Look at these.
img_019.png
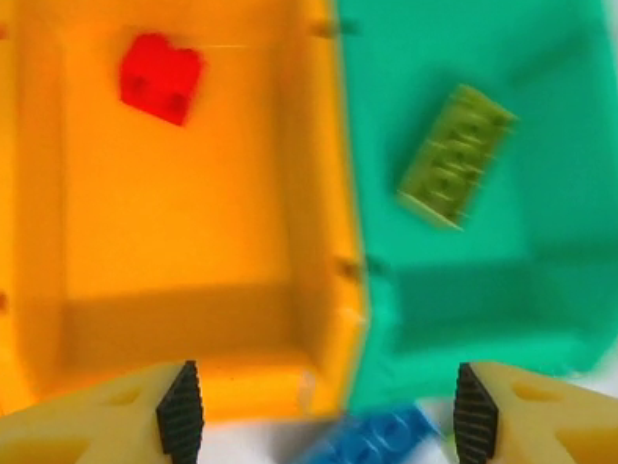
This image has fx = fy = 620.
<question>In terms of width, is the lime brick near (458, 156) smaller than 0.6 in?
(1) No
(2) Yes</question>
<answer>1</answer>
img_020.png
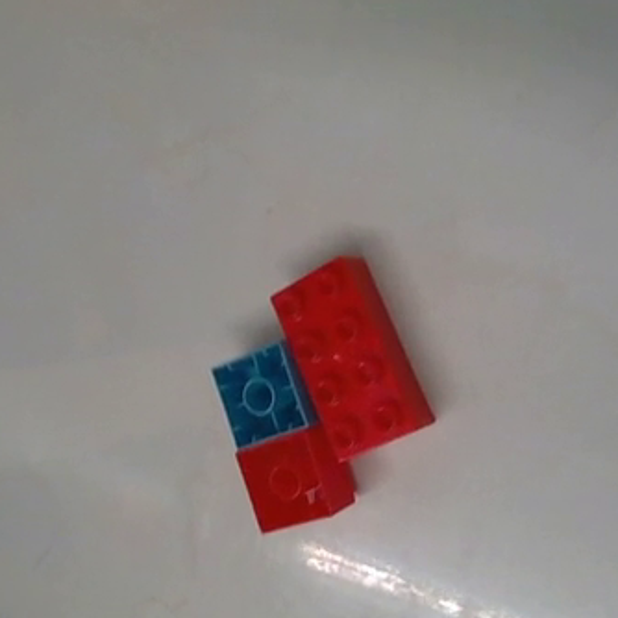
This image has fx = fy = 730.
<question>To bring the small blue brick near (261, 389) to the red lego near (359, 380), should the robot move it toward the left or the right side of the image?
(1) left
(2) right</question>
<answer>2</answer>
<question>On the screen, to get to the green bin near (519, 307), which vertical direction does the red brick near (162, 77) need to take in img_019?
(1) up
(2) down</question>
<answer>2</answer>
